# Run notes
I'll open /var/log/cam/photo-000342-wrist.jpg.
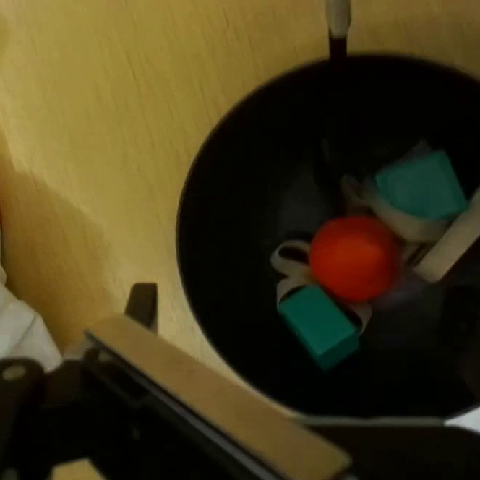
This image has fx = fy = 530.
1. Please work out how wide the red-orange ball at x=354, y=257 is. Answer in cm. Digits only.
4.6
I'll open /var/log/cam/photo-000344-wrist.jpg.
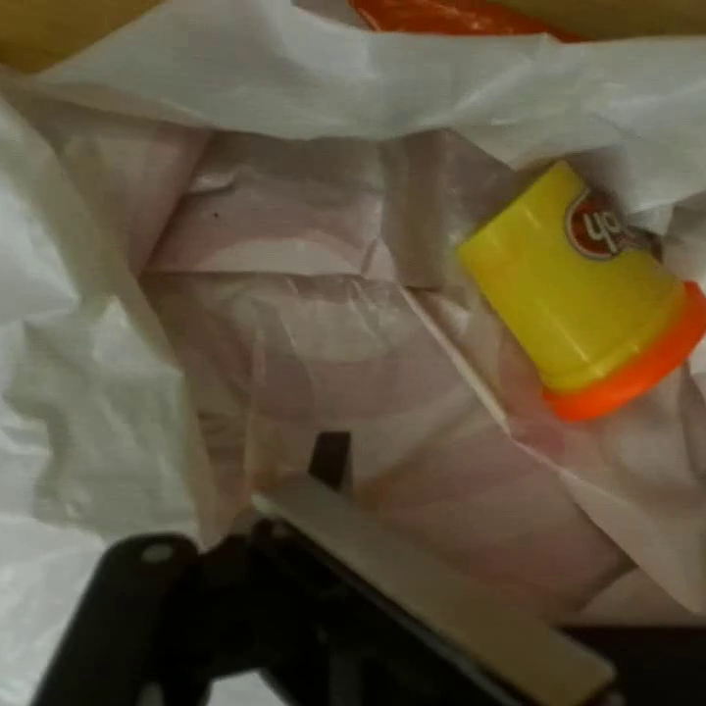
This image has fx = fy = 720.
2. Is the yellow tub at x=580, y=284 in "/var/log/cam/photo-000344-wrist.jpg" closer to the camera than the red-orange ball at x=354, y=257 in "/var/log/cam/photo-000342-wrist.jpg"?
yes
